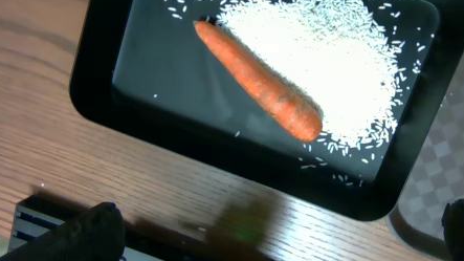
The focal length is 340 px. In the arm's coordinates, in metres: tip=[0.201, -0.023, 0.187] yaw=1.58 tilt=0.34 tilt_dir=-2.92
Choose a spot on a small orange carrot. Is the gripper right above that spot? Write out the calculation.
Small orange carrot: pixel (259, 92)
Going straight down, the gripper lands at: (296, 115)
Error right in the picture ~ -0.030 m
Error up in the picture ~ 0.017 m
Picture right, in the arm's axes = (cos(yaw), sin(yaw)) = (cos(1.58), sin(1.58)) = (-0.009, 1.000)
Picture up, in the arm's axes = (-sin(yaw), cos(yaw)) = (-1.000, -0.009)
Move = error right * picture right + error up * picture up = -0.030 * (-0.009, 1.000) + 0.017 * (-1.000, -0.009) = (-0.017, -0.030) m
Target = tip + move = (0.201, -0.023) + (-0.017, -0.030) = (0.184, -0.053) m
Length of the move = sqrt((-0.017)**2 + (-0.030)**2) = 0.034 m
Lined up (within 0.02 m)? 0.034 >= 0.02, so no
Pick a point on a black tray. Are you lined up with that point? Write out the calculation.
Black tray: pixel (112, 47)
Going straight down, the gripper lands at: (296, 115)
Error right in the picture ~ -0.159 m
Error up in the picture ~ 0.051 m
Picture right, in the arm's axes = (cos(yaw), sin(yaw)) = (cos(1.58), sin(1.58)) = (-0.009, 1.000)
Picture up, in the arm's axes = (-sin(yaw), cos(yaw)) = (-1.000, -0.009)
Move = error right * picture right + error up * picture up = -0.159 * (-0.009, 1.000) + 0.051 * (-1.000, -0.009) = (-0.050, -0.159) m
Target = tip + move = (0.201, -0.023) + (-0.050, -0.159) = (0.151, -0.182) m
Length of the move = sqrt((-0.050)**2 + (-0.159)**2) = 0.167 m
Lined up (within 0.02 m)? 0.167 >= 0.02, so no
